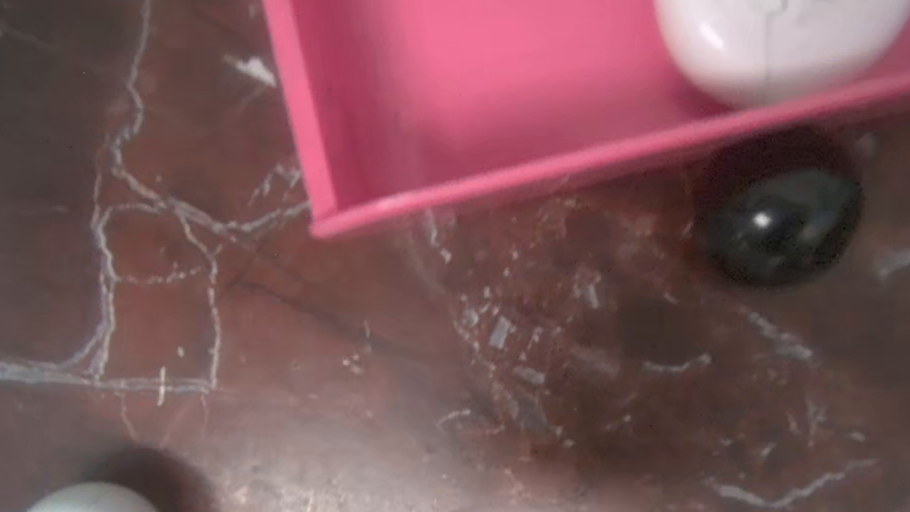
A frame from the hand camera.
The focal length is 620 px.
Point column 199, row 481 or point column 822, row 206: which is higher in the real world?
point column 822, row 206
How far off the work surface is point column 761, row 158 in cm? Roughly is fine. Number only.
3
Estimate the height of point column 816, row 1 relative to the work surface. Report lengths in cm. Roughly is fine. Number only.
3
